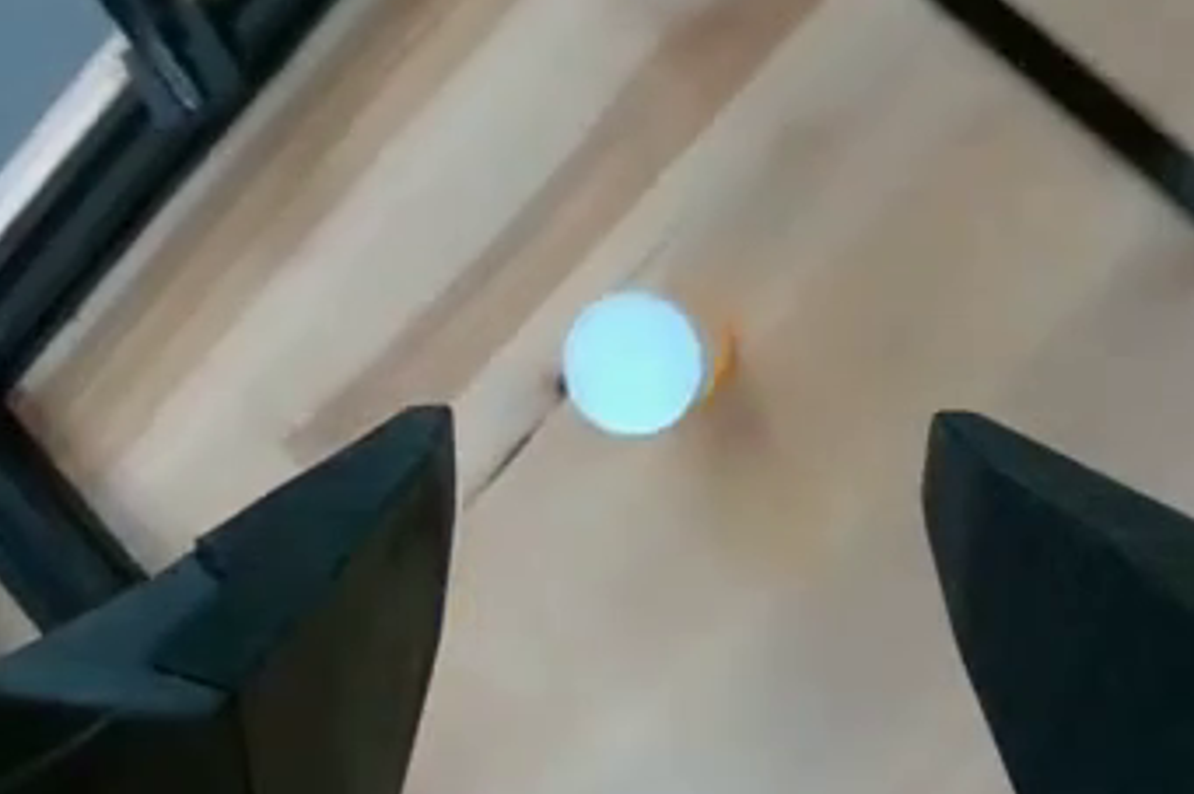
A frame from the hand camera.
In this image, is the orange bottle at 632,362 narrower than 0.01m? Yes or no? no
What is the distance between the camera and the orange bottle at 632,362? approx. 20.6cm
